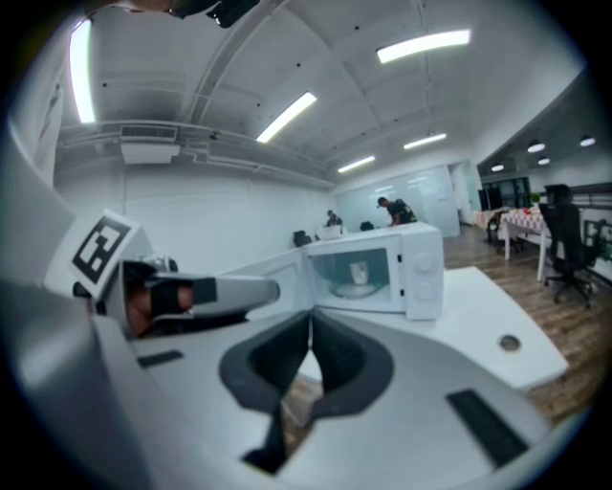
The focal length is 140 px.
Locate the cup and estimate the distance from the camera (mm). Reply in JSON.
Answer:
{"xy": [359, 274], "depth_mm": 536}

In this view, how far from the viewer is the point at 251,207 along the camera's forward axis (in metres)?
3.377

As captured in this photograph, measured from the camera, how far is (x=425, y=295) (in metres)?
0.296

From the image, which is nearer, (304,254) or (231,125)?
(304,254)

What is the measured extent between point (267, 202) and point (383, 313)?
382.7cm

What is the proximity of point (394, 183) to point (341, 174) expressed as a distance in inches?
84.98

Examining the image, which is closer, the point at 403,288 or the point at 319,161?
the point at 403,288

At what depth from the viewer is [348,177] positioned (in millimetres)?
5505

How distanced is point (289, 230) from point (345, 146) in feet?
10.933

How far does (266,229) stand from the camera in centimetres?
360.5

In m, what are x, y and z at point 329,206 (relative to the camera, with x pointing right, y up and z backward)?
(0.797, 1.454, -5.810)

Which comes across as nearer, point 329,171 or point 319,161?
point 319,161

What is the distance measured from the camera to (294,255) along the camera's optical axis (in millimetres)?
485

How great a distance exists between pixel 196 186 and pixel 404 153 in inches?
242.15

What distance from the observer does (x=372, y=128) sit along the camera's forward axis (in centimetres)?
345.4

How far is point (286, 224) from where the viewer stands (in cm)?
409.0

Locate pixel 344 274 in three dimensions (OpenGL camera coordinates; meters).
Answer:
(0.169, -0.159, -0.684)

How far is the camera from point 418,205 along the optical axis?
4003 mm
